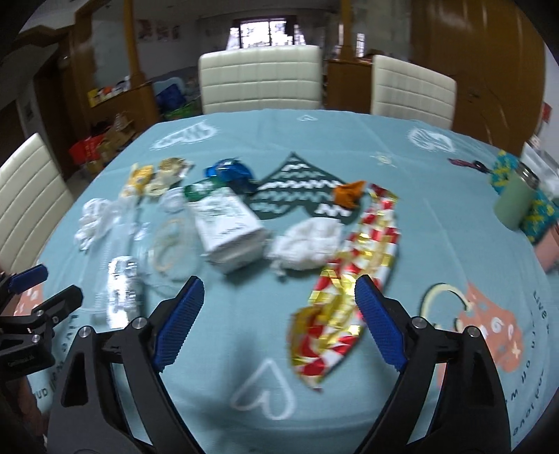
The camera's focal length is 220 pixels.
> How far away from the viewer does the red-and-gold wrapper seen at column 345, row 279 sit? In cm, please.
16.9 cm.
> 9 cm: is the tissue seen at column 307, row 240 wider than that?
Nope.
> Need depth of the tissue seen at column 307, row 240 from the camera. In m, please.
0.183 m.
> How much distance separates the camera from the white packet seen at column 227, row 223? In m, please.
0.184 m.
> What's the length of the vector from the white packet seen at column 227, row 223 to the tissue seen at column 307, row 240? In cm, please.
7.1 cm.
